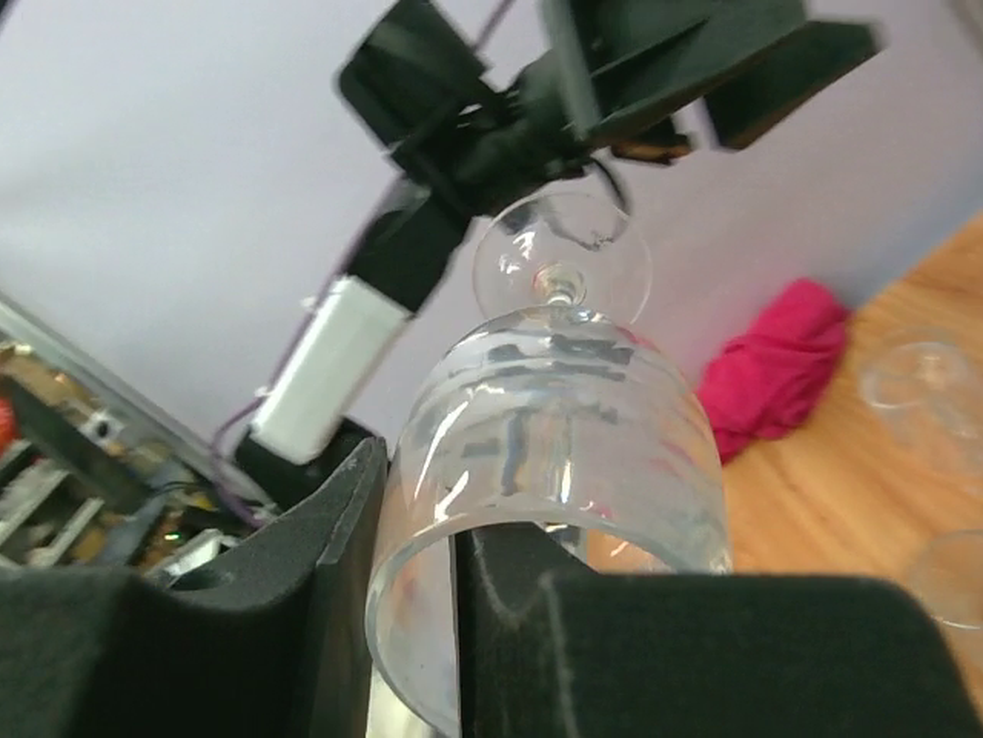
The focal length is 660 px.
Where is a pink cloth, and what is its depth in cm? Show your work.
Location: (765, 380)
Opposite edges: (738, 338), (809, 410)
Apparent size = √((809 − 738)² + (410 − 338)²) = 101 px
Real size ≈ 11.9 cm
Distance from the camera = focal length × real size ÷ apparent size = 660 × 11.9 ÷ 101 = 77.8 cm
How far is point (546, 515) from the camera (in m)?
0.092
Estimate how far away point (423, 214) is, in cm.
37.9
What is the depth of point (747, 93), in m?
0.299
